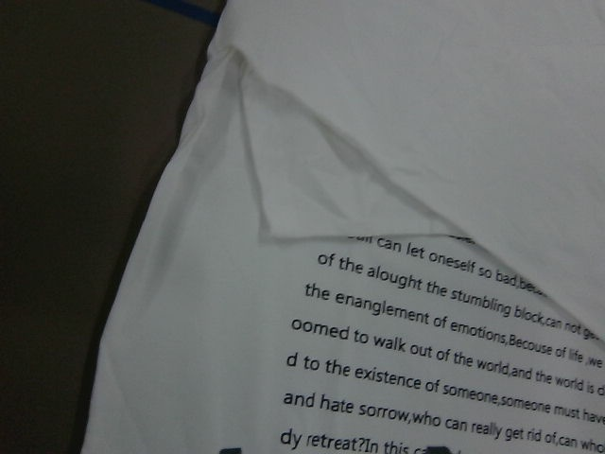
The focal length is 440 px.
quick q: pixel (x=555, y=278) farther from cam than pixel (x=250, y=357)?

yes

From where the camera sits, does pixel (x=458, y=102) lie nearer than pixel (x=161, y=108)?

no

How far from pixel (x=250, y=357) is pixel (x=505, y=127), in cm?

24.7 centimeters

Can you tell if pixel (x=78, y=112) is more than 11 centimeters away from the camera?

yes

How far is pixel (x=416, y=422) from me, looking through this camera, in cm?

27.2 centimeters

